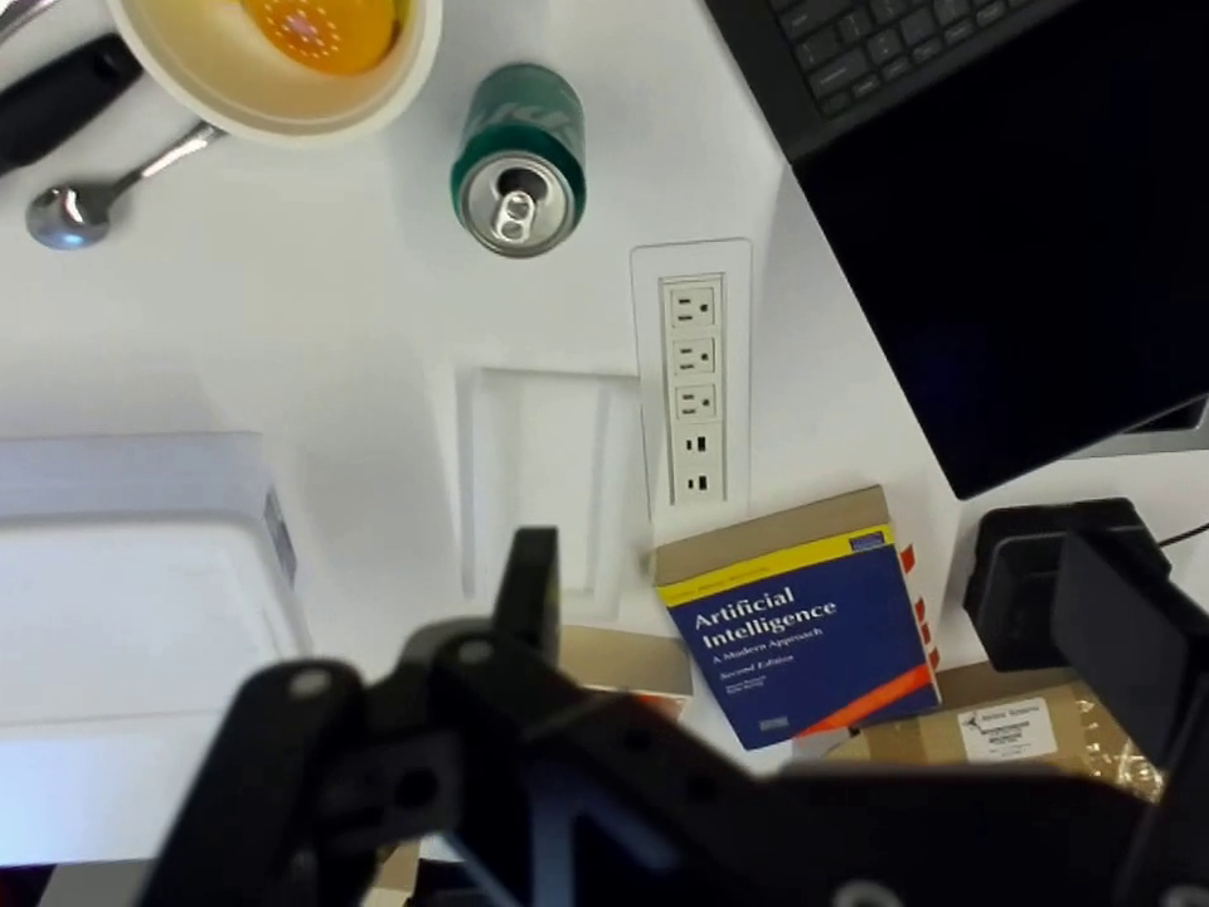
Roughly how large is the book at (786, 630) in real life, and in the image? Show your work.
Actual size ≈ 18.3 cm
Edges: (691, 657), (909, 596)
Apparent size = √((909 − 691)² + (657 − 596)²) = 226 px
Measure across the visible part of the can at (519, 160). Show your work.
Actual size ≈ 5.9 cm
Edges: (456, 160), (583, 160)
Apparent size = 583 − 456 = 127 px
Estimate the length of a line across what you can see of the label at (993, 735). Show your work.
Actual size ≈ 7.5 cm
Edges: (963, 741), (1050, 724)
Apparent size = √((1050 − 963)² + (741 − 724)²) = 89 px
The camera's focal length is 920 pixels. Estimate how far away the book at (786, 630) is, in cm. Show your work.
Distance = focal length × actual size ÷ apparent size = 920 × 18.3 ÷ 226 = 74.5 cm
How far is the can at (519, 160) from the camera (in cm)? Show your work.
Distance = focal length × actual size ÷ apparent size = 920 × 5.9 ÷ 127 = 42.7 cm
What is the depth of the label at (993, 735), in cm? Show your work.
Distance = focal length × actual size ÷ apparent size = 920 × 7.5 ÷ 89 = 77.5 cm
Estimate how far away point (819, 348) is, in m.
0.636
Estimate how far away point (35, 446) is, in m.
0.654
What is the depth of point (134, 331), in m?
0.601
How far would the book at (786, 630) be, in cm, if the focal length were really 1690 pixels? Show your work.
Distance = focal length × actual size ÷ apparent size = 1690 × 18.3 ÷ 226 = 136.8 cm
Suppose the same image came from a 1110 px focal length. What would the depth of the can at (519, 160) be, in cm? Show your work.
Distance = focal length × actual size ÷ apparent size = 1110 × 5.9 ÷ 127 = 51.6 cm
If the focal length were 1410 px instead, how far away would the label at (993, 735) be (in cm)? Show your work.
Distance = focal length × actual size ÷ apparent size = 1410 × 7.5 ÷ 89 = 118.8 cm
